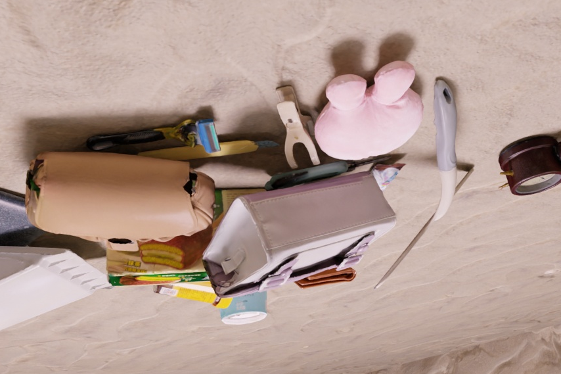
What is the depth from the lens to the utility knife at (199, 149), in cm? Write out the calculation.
Edge pixels: (145, 156), (276, 142)
Actual size parallel to the image plane ≈ 15.1 cm
Apparent size = sqrt((276 - 145)^2 + (156 - 142)^2) = 132 px
Focal length ≈ 600 px
Depth = focal length * actual size / apparent size = 600 * 15.1 / 132 = 68.6 cm
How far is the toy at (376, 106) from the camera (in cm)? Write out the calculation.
Edge pixels: (315, 120), (422, 119)
Actual size parallel to the image plane ≈ 11.2 cm
Apparent size = sqrt((422 - 315)^2 + (120 - 119)^2) = 107 px
Depth = focal length * actual size / apparent size = 600 * 11.2 / 107 = 62.8 cm
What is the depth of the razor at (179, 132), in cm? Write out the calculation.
Edge pixels: (86, 141), (218, 141)
Actual size parallel to the image plane ≈ 14.3 cm
Apparent size = 218 - 86 = 132 px
Depth = focal length * actual size / apparent size = 600 * 14.3 / 132 = 65.0 cm
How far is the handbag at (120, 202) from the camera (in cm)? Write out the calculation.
Edge pixels: (25, 196), (214, 196)
Actual size parallel to the image plane ≈ 20.9 cm
Apparent size = 214 - 25 = 189 px
Depth = focal length * actual size / apparent size = 600 * 20.9 / 189 = 66.3 cm
